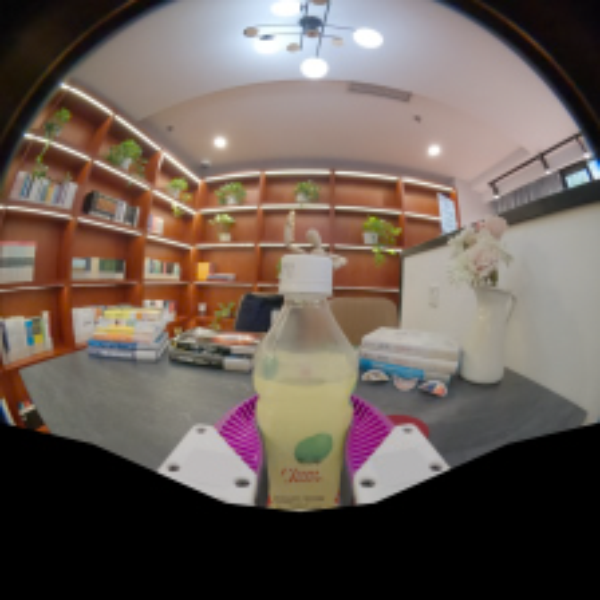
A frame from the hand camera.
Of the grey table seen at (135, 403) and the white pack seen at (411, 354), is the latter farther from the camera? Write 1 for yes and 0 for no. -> 1
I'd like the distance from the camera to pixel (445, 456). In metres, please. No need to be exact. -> ~0.2 m.
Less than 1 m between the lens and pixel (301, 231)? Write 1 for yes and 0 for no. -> 0
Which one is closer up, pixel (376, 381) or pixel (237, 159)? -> Pixel (376, 381).
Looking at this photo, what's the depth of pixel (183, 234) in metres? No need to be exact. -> ~2.6 m.
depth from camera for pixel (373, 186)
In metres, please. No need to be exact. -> ~2.5 m.
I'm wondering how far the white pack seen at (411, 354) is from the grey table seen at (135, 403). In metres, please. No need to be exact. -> ~0.5 m.
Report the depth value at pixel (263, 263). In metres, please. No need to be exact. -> ~2.6 m.
